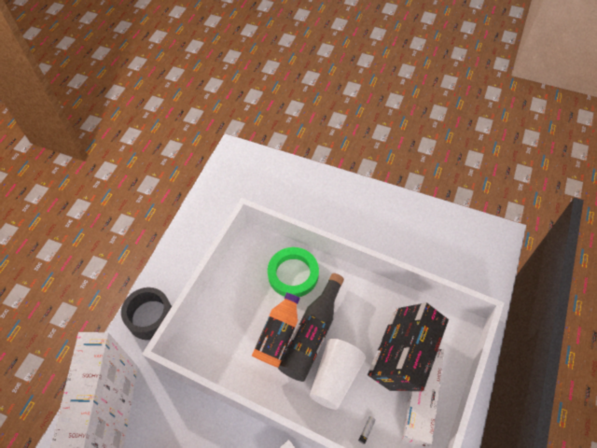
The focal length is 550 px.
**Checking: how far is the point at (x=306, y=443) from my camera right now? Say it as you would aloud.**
One thousand thirty-three millimetres.

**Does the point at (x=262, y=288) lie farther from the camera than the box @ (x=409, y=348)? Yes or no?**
Yes.

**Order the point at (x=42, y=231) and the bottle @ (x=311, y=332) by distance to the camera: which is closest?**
The bottle @ (x=311, y=332).

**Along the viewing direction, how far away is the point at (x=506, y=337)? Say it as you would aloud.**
One thousand three hundred fifty-five millimetres.

